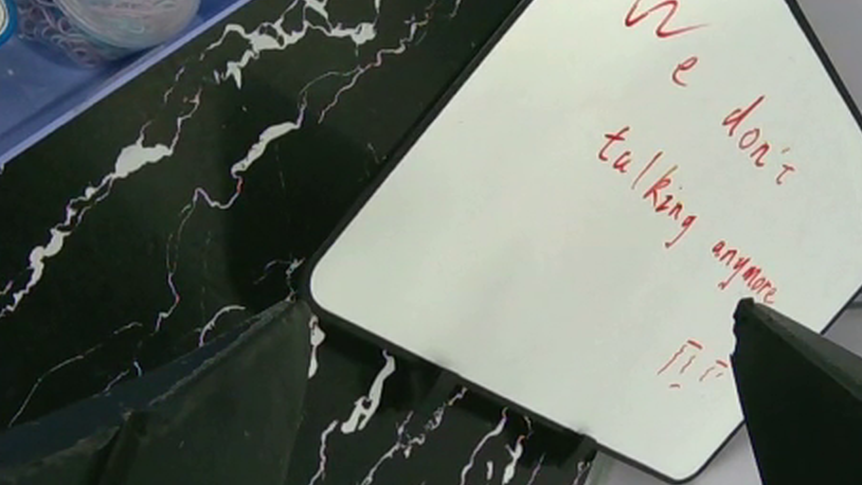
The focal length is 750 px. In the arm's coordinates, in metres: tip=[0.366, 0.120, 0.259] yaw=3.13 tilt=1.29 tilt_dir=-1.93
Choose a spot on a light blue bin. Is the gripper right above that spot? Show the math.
Light blue bin: pixel (17, 93)
Going straight down, the gripper lands at: (62, 371)
Error right in the picture ≈ -0.036 m
Error up in the picture ≈ 0.107 m
Picture right, in the arm's axes = (cos(yaw), sin(yaw)) = (cos(3.13), sin(3.13)) = (-1.000, 0.012)
Picture up, in the arm's axes = (-sin(yaw), cos(yaw)) = (-0.012, -1.000)
Move = error right × picture right + error up × picture up = -0.036 × (-1.000, 0.012) + 0.107 × (-0.012, -1.000) = (0.035, -0.107) m
New position = tip + move = (0.366, 0.120) + (0.035, -0.107) = (0.401, 0.013) m
Length of the move = √(0.035² + (-0.107)²) = 0.113 m
Lined up (within 0.02 m)? 0.113 ≥ 0.02, so no
